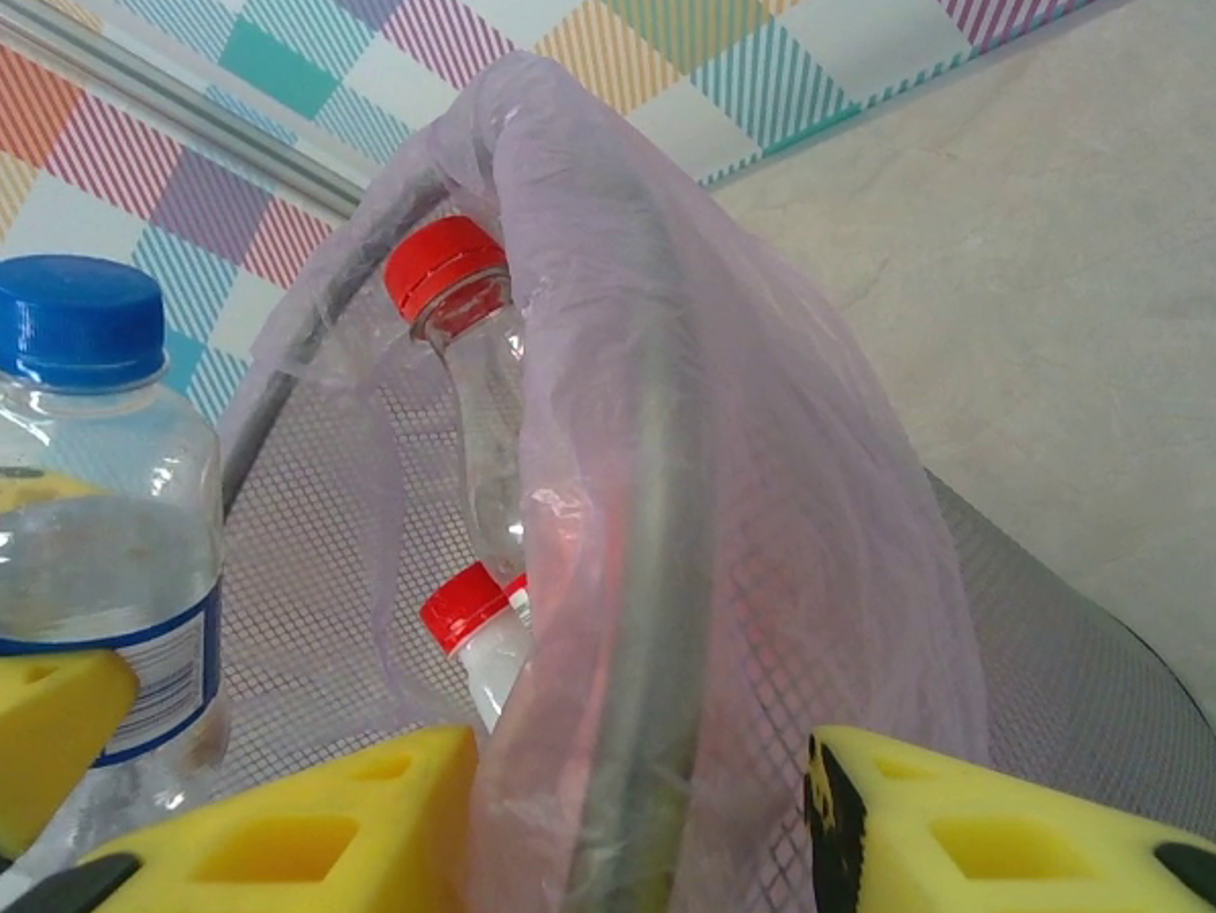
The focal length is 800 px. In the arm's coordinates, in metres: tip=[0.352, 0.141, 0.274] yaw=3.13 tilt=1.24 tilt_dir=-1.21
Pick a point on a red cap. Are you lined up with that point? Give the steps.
Red cap: pixel (447, 249)
Where the gripper would land if it went straight down: (642, 767)
Error right in the picture ≈ -0.049 m
Error up in the picture ≈ 0.125 m
Picture right, in the arm's axes = (cos(yaw), sin(yaw)) = (cos(3.13), sin(3.13)) = (-1.000, 0.012)
Picture up, in the arm's axes = (-sin(yaw), cos(yaw)) = (-0.012, -1.000)
Move = error right * picture right + error up * picture up = -0.049 * (-1.000, 0.012) + 0.125 * (-0.012, -1.000) = (0.048, -0.126) m
Target = tip + move = (0.352, 0.141) + (0.048, -0.126) = (0.400, 0.015) m
Length of the move = sqrt(0.048^2 + (-0.126)^2) = 0.135 m
Lined up (within 0.02 m)? 0.135 >= 0.02, so no
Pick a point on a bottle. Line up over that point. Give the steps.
Bottle: pixel (106, 539)
Where the gripper would land if it went straight down: (642, 767)
Error right in the picture ≈ -0.108 m
Error up in the picture ≈ 0.058 m
Picture right, in the arm's axes = (cos(yaw), sin(yaw)) = (cos(3.13), sin(3.13)) = (-1.000, 0.012)
Picture up, in the arm's axes = (-sin(yaw), cos(yaw)) = (-0.012, -1.000)
Move = error right * picture right + error up * picture up = -0.108 * (-1.000, 0.012) + 0.058 * (-0.012, -1.000) = (0.107, -0.059) m
Target = tip + move = (0.352, 0.141) + (0.107, -0.059) = (0.459, 0.082) m
Length of the move = sqrt(0.107^2 + (-0.059)^2) = 0.122 m
Lined up before moving (within 0.02 m)? 0.122 >= 0.02, so no
